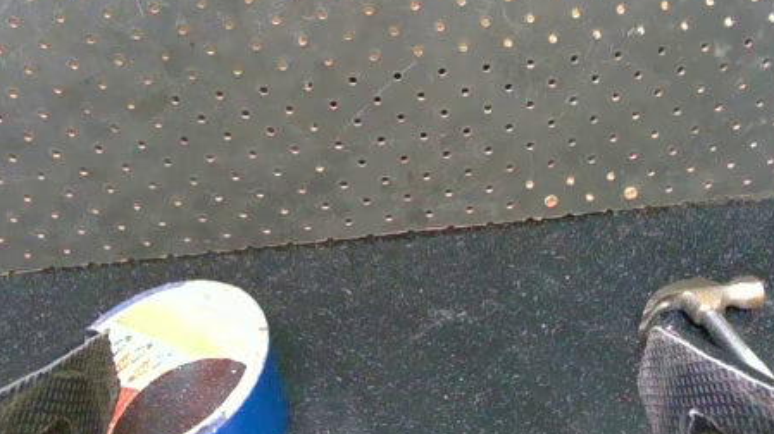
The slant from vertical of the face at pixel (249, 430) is 0 degrees.
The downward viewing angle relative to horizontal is 35 degrees.
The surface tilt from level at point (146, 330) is 87 degrees.
